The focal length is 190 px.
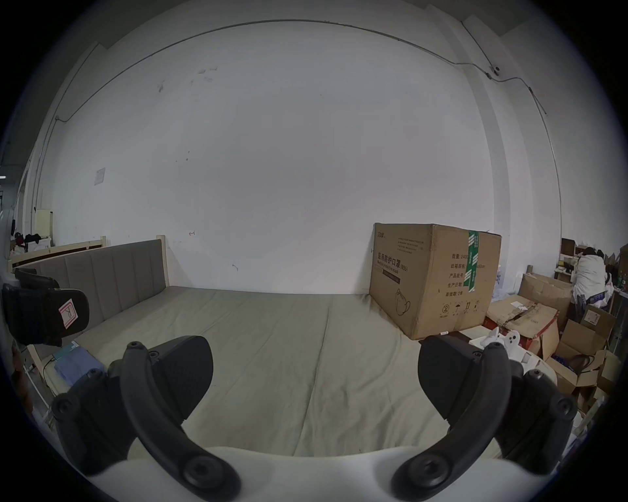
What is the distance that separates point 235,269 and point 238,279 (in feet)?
0.241

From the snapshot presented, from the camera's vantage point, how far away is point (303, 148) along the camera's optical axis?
1.093 metres

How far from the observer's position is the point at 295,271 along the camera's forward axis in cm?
120.1

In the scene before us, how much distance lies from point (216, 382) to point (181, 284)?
102.9cm

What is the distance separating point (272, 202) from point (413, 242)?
2.782 feet

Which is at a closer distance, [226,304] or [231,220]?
[226,304]

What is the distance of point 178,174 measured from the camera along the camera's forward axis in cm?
103.7

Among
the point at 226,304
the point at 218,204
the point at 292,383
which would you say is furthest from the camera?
the point at 218,204

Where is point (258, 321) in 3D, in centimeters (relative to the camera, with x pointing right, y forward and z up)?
(-25.9, 80.0, -32.6)

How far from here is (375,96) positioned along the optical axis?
104.2 centimetres

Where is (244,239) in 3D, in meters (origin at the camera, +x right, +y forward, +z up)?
(-0.451, 1.148, 0.077)

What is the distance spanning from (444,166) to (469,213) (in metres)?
0.476

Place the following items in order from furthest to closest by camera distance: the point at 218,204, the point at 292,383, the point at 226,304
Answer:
the point at 218,204 > the point at 226,304 > the point at 292,383

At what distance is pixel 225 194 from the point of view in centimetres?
109.7

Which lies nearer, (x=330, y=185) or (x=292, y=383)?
(x=292, y=383)

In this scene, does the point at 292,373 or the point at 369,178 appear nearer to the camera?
the point at 292,373

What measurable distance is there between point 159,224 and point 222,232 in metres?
0.564

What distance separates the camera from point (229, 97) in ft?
3.221

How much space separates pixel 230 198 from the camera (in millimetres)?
1105

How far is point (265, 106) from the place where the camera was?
40.24 inches

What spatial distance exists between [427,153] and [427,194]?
13.23 inches

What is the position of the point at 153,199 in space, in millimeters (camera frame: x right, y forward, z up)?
(-1225, 1036, 394)

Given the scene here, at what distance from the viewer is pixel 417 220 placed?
1.213 metres
